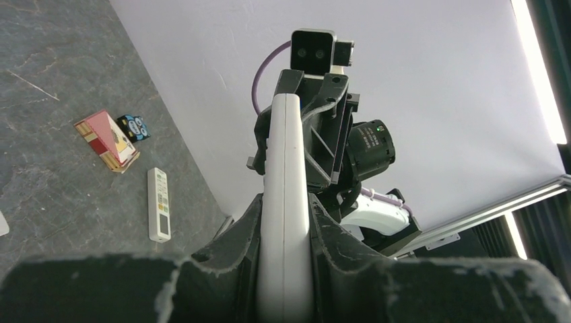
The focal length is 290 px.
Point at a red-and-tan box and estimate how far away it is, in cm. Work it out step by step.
Location: (97, 128)
Edges: (89, 117), (128, 165)
Size in pixels = √((128 − 89)² + (165 − 117)²) = 62 px
Real size ≈ 9.6 cm
Depth = focal length × real size / size in pixels = 290 × 9.6 / 62 = 44.9 cm
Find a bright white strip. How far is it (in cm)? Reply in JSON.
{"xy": [512, 227], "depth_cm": 319.7}
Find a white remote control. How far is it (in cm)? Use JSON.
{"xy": [159, 212], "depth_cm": 53.0}
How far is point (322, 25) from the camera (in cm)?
76.7
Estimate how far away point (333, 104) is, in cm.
22.9
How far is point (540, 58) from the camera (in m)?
2.080
